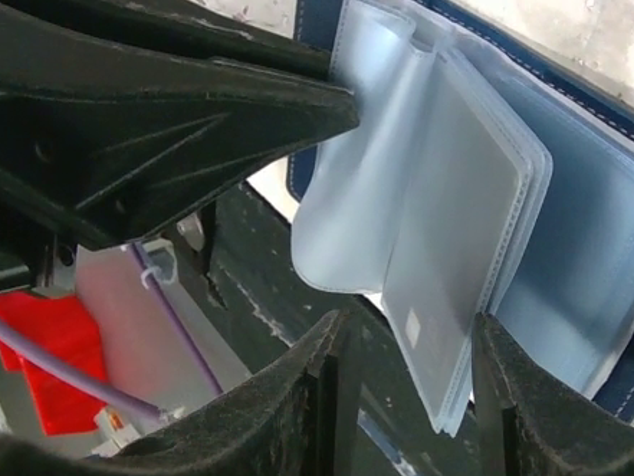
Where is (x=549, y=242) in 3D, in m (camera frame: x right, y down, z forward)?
(0.057, 0.001, 0.147)

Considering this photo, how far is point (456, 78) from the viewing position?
152 millimetres

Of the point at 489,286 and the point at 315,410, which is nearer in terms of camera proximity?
the point at 315,410

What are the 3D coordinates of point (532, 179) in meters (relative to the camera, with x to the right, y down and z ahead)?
(0.046, -0.013, 0.127)

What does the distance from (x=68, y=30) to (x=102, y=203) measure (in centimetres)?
5.2

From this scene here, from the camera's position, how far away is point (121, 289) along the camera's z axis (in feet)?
1.90

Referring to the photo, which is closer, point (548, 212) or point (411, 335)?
point (548, 212)

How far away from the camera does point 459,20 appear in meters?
0.16

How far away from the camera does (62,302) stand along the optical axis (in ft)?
2.42

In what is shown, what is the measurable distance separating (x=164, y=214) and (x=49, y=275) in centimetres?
3.4

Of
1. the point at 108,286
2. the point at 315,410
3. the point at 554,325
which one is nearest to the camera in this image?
the point at 315,410

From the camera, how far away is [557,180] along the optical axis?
5.55 inches

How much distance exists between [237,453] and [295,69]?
0.438 feet

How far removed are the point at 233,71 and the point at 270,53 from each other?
1.7 centimetres

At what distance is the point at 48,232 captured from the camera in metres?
0.19

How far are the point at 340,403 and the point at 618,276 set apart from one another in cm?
6.9

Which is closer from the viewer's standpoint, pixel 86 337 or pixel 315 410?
pixel 315 410

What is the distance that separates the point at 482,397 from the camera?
4.45 inches

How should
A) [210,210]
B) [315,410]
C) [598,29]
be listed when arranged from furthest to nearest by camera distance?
1. [210,210]
2. [598,29]
3. [315,410]

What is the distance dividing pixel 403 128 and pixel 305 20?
6.4 centimetres

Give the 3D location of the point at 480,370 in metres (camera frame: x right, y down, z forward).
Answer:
(0.030, 0.025, 0.112)

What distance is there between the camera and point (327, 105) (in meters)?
0.17

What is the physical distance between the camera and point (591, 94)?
0.13 metres
